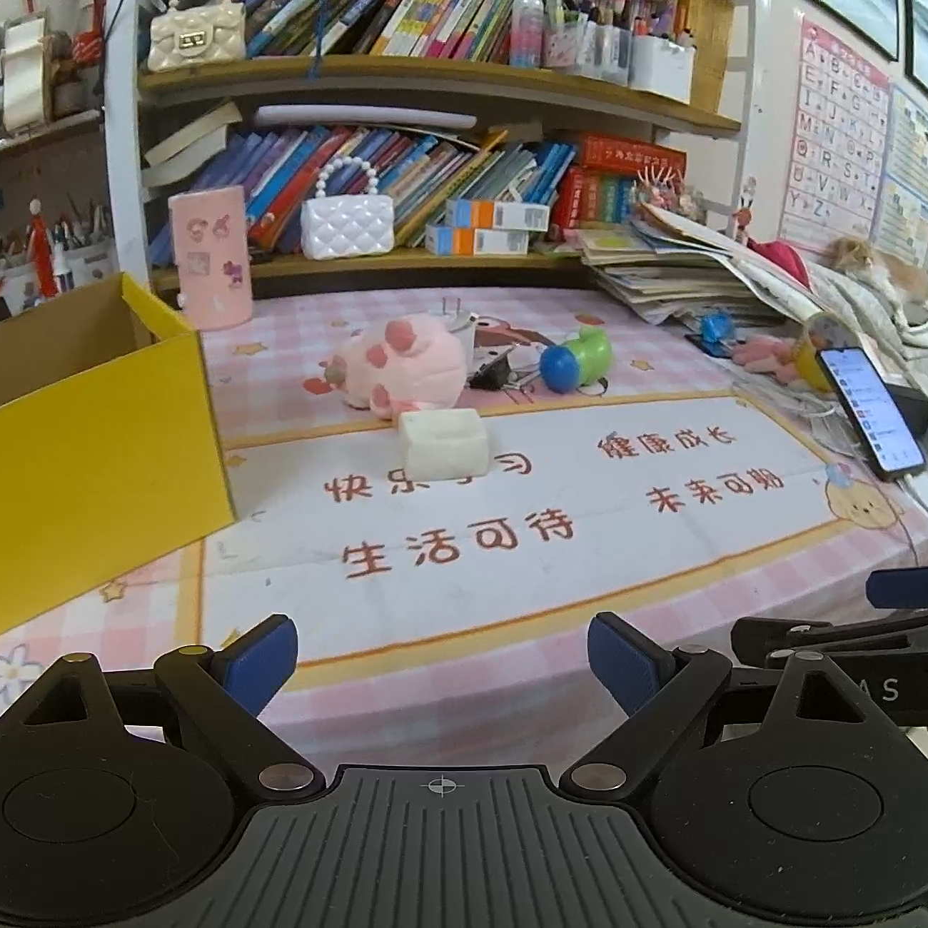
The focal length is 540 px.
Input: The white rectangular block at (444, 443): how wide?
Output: Close to 57 mm.
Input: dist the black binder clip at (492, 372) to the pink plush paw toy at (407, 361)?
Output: It's about 103 mm.
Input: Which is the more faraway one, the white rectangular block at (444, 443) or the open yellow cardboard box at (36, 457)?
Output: That would be the white rectangular block.
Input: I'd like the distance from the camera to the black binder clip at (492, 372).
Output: That's 435 mm.
